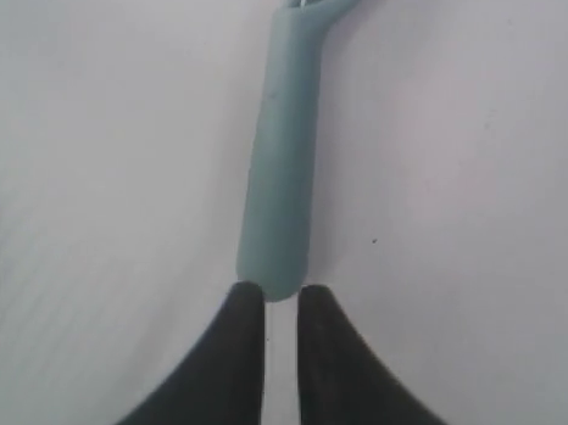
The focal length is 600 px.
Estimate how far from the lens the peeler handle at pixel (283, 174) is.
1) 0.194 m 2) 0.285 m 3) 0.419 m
1
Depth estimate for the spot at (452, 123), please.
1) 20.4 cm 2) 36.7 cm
1
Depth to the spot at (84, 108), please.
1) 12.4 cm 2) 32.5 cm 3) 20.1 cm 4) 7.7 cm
3
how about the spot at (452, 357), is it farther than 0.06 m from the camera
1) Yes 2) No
1
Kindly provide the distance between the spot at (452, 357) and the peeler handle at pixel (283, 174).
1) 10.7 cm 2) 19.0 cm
1
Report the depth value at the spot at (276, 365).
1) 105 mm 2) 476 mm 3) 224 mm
3
